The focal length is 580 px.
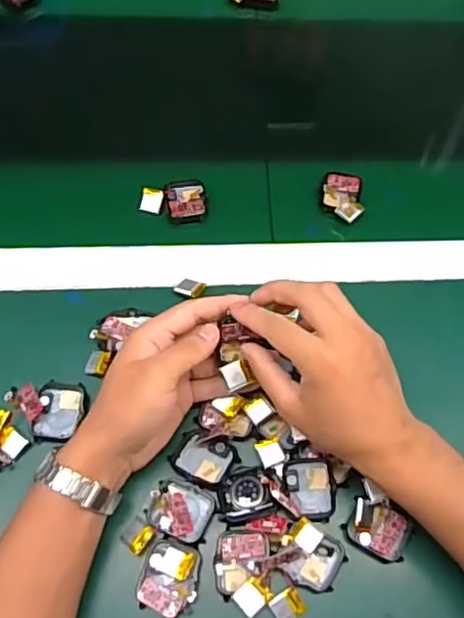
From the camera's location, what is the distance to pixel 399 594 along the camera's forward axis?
15.58 inches

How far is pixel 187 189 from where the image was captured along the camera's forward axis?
54.8 centimetres

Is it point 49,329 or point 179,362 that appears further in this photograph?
point 49,329

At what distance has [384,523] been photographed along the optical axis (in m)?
0.40

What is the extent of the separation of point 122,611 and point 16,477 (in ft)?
0.42

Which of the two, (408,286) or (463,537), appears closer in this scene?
(463,537)

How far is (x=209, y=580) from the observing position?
40.3 cm

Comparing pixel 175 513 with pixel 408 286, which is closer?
pixel 175 513

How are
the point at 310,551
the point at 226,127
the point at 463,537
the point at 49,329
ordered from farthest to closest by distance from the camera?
the point at 226,127
the point at 49,329
the point at 310,551
the point at 463,537

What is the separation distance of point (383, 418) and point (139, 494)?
0.603 feet

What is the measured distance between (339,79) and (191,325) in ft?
2.49

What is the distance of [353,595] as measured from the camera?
39.4 cm

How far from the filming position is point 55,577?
0.36 metres

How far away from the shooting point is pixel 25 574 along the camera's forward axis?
0.35m

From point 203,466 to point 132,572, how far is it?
0.09 metres

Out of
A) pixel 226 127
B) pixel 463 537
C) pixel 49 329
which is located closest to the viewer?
pixel 463 537

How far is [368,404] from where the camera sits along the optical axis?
1.185 feet

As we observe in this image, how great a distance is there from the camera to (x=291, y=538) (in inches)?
15.74

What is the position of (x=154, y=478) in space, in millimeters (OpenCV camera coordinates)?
(-56, 124, 426)

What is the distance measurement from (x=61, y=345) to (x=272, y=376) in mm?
186

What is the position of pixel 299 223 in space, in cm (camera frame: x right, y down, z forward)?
(6.3, -8.0, 54.6)

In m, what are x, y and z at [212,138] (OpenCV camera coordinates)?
(-0.034, -0.322, 1.125)

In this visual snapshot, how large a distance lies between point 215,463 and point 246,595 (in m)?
0.09
